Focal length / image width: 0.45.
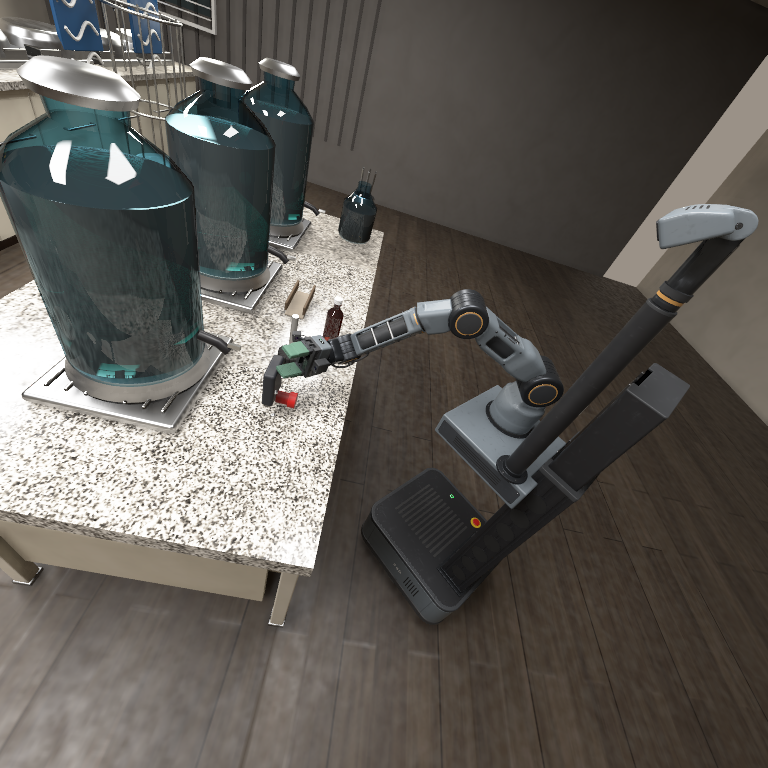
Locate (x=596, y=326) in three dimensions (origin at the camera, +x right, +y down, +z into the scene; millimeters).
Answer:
(2510, -679, 4281)

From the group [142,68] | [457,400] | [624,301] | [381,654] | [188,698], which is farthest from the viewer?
[624,301]

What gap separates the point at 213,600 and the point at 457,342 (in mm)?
2512

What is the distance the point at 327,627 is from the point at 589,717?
110.3cm

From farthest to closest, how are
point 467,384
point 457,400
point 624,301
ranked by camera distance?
point 624,301, point 467,384, point 457,400

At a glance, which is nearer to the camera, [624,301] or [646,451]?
[646,451]

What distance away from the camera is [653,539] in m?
2.19

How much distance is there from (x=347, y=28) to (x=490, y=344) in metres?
5.06

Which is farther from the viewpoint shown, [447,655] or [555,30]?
[555,30]

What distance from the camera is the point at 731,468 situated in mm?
2949

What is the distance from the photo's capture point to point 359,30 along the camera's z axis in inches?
160.86

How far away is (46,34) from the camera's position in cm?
251.9

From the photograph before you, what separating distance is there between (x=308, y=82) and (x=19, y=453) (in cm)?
530.5

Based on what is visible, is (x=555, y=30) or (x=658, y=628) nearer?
(x=658, y=628)

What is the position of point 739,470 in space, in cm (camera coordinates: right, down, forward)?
(290.3, 70.6, 296.0)

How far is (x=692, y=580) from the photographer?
6.726ft

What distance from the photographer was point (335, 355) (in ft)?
3.08

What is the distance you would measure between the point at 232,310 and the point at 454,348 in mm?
2147

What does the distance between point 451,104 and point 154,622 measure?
18.316 feet

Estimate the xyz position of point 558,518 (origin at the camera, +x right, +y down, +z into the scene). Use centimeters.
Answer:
(101.2, 78.0, 210.3)

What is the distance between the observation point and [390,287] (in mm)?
3563

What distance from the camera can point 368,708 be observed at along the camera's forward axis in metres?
1.28

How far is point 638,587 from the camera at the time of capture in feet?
6.31
